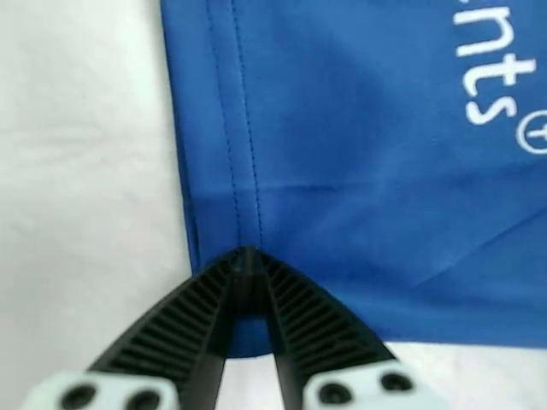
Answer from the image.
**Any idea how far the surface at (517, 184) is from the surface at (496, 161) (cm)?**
1 centimetre

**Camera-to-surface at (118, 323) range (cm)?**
14 centimetres

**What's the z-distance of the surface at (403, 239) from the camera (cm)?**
12 centimetres

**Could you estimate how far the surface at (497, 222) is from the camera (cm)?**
12 centimetres

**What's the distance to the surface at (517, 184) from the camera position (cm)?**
12 centimetres

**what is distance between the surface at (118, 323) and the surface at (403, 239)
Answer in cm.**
10 centimetres

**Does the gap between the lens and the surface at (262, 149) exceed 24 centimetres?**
nope

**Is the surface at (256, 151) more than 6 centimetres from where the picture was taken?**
yep

